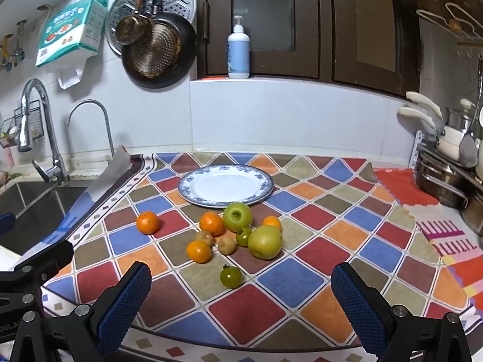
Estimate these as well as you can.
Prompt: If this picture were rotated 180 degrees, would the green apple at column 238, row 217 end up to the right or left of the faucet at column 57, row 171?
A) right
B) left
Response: B

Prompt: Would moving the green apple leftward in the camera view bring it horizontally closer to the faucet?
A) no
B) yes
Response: B

